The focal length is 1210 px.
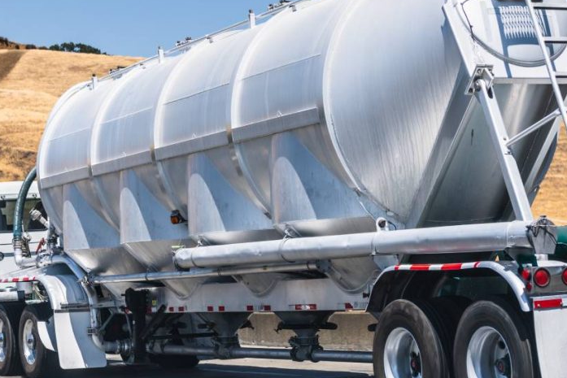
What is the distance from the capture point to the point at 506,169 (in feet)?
30.4

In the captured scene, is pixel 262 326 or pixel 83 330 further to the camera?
pixel 262 326

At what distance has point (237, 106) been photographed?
39.4 ft

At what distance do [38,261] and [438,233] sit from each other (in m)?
9.15

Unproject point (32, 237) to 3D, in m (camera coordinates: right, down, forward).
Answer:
(-3.80, 0.74, 18.17)

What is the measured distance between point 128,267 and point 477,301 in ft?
23.0

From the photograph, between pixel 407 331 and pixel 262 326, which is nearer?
pixel 407 331

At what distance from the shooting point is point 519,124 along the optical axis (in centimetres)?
994

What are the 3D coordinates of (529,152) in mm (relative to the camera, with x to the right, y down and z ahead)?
(2076, -310, 10283)

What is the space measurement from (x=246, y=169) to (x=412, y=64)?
266 centimetres

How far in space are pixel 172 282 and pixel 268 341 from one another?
20.6 ft

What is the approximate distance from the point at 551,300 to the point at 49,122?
10.2 metres

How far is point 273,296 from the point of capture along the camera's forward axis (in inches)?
465

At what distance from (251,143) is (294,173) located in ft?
2.67

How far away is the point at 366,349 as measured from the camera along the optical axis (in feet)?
55.3

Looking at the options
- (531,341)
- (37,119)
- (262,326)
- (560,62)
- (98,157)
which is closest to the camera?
(531,341)

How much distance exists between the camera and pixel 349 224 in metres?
10.7

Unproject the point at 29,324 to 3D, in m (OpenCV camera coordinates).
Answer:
(-3.42, 1.83, 16.18)

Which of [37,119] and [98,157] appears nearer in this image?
[98,157]

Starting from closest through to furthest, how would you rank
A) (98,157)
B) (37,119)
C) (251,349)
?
1. (251,349)
2. (98,157)
3. (37,119)

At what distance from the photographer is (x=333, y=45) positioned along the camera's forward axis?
1058 centimetres

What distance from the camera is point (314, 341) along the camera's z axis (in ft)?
38.5

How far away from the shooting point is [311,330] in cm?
1177
